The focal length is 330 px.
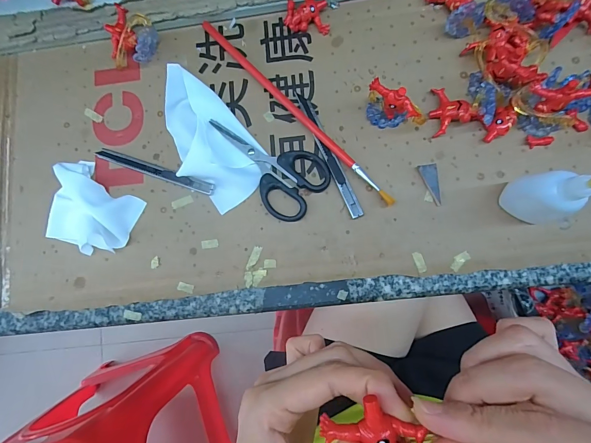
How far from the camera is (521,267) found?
0.970 feet

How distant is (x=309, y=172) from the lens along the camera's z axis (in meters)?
0.32

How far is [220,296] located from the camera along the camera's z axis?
1.055 feet

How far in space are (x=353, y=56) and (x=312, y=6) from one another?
0.200 ft

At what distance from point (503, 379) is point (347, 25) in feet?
1.08

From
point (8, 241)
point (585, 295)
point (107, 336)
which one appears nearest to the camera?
point (8, 241)

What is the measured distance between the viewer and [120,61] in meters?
0.34

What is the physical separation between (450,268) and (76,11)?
1.477ft

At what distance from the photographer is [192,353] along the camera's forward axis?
0.96 metres

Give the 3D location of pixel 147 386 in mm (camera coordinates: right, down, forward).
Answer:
(-331, 367, 746)

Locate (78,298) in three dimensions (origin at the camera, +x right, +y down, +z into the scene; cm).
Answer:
(-20.9, 7.4, 32.3)

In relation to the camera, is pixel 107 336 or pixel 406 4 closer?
pixel 406 4

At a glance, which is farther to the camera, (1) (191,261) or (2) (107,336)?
(2) (107,336)

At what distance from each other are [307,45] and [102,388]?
1.19m

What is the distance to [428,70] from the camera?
32.3 cm

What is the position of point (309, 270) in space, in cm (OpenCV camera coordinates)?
(1.3, 4.5, 30.8)

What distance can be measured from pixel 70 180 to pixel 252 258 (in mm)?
183

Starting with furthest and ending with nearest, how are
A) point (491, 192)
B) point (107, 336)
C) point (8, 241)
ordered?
point (107, 336)
point (8, 241)
point (491, 192)

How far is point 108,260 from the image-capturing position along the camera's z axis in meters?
0.32

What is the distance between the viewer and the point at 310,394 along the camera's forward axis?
162mm

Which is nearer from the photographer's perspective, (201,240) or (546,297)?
(201,240)

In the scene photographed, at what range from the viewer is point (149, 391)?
73.6cm

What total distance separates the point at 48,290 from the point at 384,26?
0.42 metres
